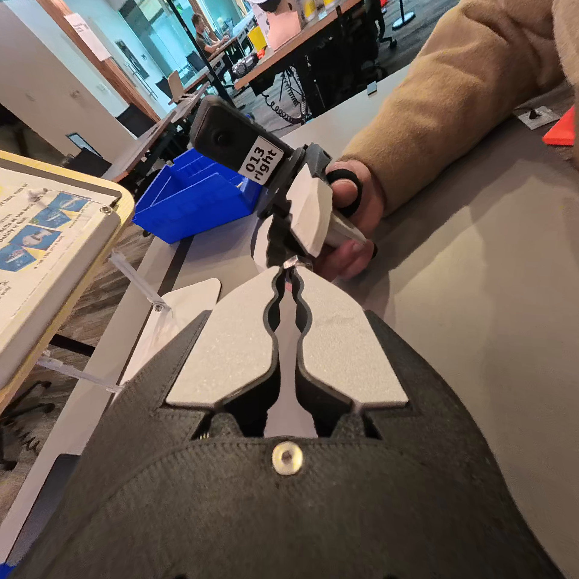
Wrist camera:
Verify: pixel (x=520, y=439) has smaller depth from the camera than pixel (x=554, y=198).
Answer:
yes
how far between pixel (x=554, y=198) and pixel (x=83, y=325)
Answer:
around 342.5 cm
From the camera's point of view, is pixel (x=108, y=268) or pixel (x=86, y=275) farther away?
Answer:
pixel (x=108, y=268)
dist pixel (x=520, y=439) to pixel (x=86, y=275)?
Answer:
around 40.1 cm
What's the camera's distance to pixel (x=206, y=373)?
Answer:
around 7.0 cm
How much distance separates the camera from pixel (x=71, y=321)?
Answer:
around 279.4 cm
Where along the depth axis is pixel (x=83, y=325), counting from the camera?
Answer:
around 258.4 cm
